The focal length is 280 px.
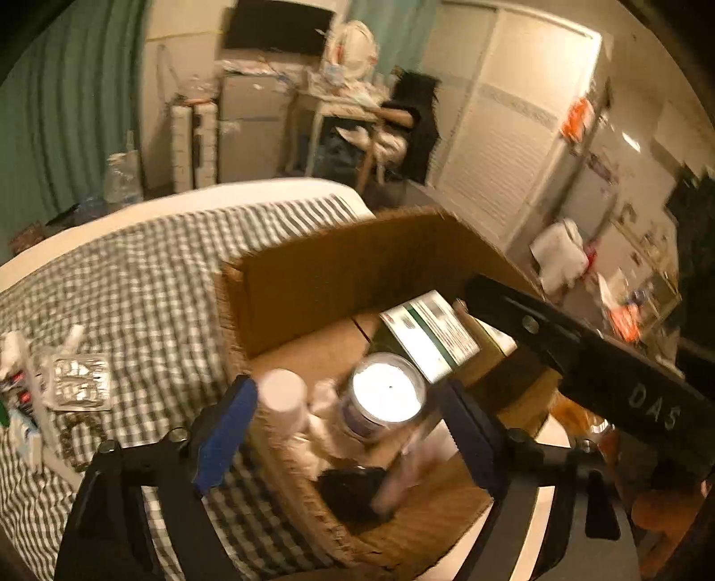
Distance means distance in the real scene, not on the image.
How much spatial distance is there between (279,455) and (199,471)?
0.202 ft

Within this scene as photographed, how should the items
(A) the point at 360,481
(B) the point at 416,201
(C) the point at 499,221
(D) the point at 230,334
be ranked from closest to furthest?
1. (D) the point at 230,334
2. (A) the point at 360,481
3. (C) the point at 499,221
4. (B) the point at 416,201

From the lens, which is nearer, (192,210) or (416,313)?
(416,313)

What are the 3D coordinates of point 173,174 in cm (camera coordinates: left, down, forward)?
(105.3, -79.4, 128.4)

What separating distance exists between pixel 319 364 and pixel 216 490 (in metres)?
0.18

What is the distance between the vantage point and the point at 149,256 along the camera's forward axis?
0.34 meters

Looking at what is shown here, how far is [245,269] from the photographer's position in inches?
7.74

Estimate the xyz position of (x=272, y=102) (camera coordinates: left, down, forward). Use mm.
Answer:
(462, -1262, 1315)

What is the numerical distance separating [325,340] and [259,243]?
0.20m

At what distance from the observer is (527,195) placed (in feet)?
5.06

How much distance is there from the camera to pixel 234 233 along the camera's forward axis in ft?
1.35

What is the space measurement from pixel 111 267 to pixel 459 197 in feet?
7.66

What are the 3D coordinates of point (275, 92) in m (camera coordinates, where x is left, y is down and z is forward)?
(0.442, -1.312, 1.270)

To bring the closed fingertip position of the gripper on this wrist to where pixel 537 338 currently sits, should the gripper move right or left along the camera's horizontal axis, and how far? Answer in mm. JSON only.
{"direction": "right", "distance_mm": 70}

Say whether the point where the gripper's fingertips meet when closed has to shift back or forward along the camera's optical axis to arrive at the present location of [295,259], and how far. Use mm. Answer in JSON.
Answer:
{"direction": "forward", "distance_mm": 93}

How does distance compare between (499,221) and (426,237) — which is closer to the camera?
(426,237)

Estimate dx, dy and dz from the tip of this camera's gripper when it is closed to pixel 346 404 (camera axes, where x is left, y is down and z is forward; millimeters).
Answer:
(1, 46, 85)

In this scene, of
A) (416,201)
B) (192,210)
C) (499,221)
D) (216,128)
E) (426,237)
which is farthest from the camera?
(416,201)

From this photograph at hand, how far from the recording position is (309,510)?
9.8 cm

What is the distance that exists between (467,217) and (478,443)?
2.32 m

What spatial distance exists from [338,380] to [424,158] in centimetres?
150.9

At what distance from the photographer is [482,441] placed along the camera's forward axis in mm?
71

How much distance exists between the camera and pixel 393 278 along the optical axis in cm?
34.3

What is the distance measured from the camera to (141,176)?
140.6cm

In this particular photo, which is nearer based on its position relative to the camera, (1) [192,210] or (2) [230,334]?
(2) [230,334]

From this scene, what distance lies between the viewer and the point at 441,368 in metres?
0.22

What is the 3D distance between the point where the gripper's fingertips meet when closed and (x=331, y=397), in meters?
0.12
